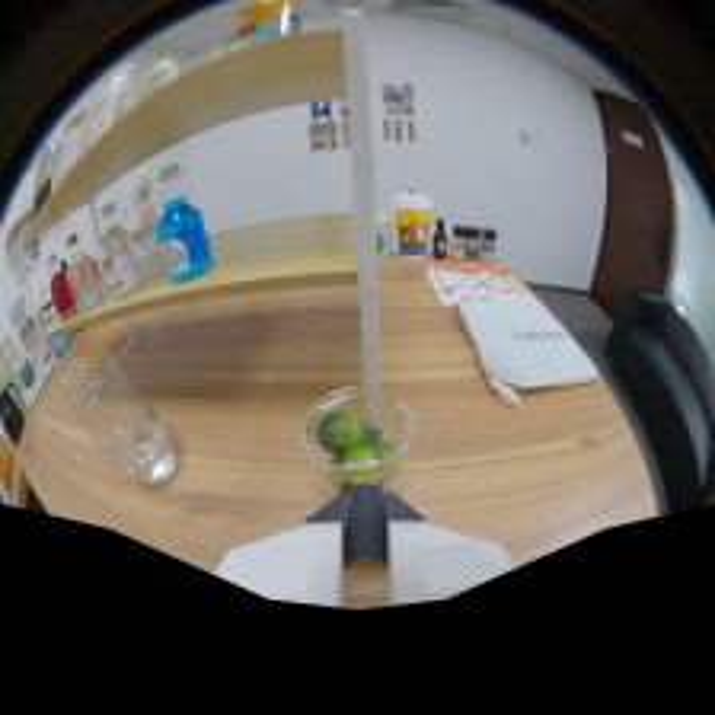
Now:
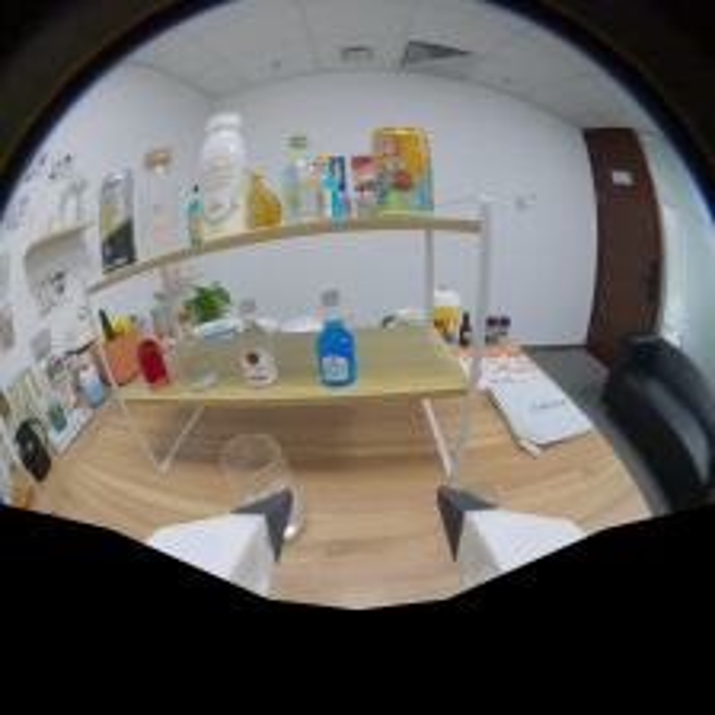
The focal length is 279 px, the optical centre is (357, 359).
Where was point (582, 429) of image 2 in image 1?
[584, 375]
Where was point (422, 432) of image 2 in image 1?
[352, 355]
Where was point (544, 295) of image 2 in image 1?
[547, 232]
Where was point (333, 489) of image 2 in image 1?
[218, 425]
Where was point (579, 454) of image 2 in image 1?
[577, 412]
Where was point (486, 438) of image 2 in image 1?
[441, 370]
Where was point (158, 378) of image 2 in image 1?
[64, 307]
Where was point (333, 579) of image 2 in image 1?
[190, 543]
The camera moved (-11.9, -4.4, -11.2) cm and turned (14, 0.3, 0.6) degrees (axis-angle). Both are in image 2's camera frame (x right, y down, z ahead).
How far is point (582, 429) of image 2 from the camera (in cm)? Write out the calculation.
Match in image 1: (584, 375)
Lens distortion: too large to triangulate
Estimated depth ≈ 37.3 cm
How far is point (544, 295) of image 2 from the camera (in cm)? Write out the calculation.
Match in image 1: (547, 232)
Lens distortion: too large to triangulate
Estimated depth ≈ 206.1 cm
